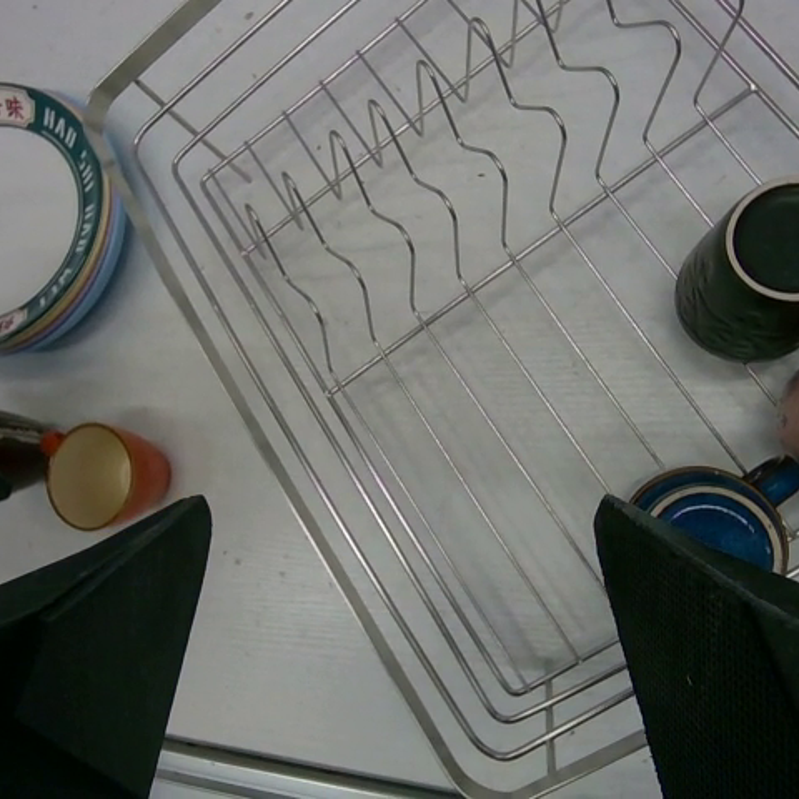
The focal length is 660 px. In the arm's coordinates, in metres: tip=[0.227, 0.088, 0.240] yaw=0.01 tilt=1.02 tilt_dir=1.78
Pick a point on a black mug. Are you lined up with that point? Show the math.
Black mug: pixel (773, 270)
Going straight down, the gripper lands at: (526, 483)
Offset right in the image: about 0.107 m
Offset up in the image: about 0.081 m
Image right, in the arm's axes = (cos(yaw), sin(yaw)) = (cos(0.01), sin(0.01)) = (1.000, 0.010)
Image up, in the arm's axes = (-sin(yaw), cos(yaw)) = (-0.010, 1.000)
Move = offset right * image right + offset up * image up = 0.107 * (1.000, 0.010) + 0.081 * (-0.010, 1.000) = (0.106, 0.082) m
New position = tip + move = (0.227, 0.088) + (0.106, 0.082) = (0.333, 0.170) m
Distance to move = sqrt(0.106^2 + 0.082^2) = 0.134 m
Lined up (within 0.02 m)? 0.134 >= 0.02, so no
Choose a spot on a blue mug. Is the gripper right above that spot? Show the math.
Blue mug: pixel (719, 508)
Going straight down, the gripper lands at: (526, 483)
Offset right in the image: about 0.085 m
Offset up in the image: about -0.008 m
Image right, in the arm's axes = (cos(yaw), sin(yaw)) = (cos(0.01), sin(0.01)) = (1.000, 0.010)
Image up, in the arm's axes = (-sin(yaw), cos(yaw)) = (-0.010, 1.000)
Move = offset right * image right + offset up * image up = 0.085 * (1.000, 0.010) + (-0.008) * (-0.010, 1.000) = (0.085, -0.007) m
New position = tip + move = (0.227, 0.088) + (0.085, -0.007) = (0.312, 0.081) m
Distance to move = sqrt(0.085^2 + (-0.007)^2) = 0.085 m
Lined up (within 0.02 m)? 0.085 >= 0.02, so no
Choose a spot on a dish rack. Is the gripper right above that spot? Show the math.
Dish rack: pixel (420, 215)
Going straight down, the gripper lands at: (526, 483)
Offset right in the image: about -0.061 m
Offset up in the image: about 0.163 m
Image right, in the arm's axes = (cos(yaw), sin(yaw)) = (cos(0.01), sin(0.01)) = (1.000, 0.010)
Image up, in the arm's axes = (-sin(yaw), cos(yaw)) = (-0.010, 1.000)
Move = offset right * image right + offset up * image up = -0.061 * (1.000, 0.010) + 0.163 * (-0.010, 1.000) = (-0.063, 0.162) m
New position = tip + move = (0.227, 0.088) + (-0.063, 0.162) = (0.164, 0.250) m
Distance to move = sqrt((-0.063)^2 + 0.162^2) = 0.174 m
Lined up (within 0.02 m)? 0.174 >= 0.02, so no
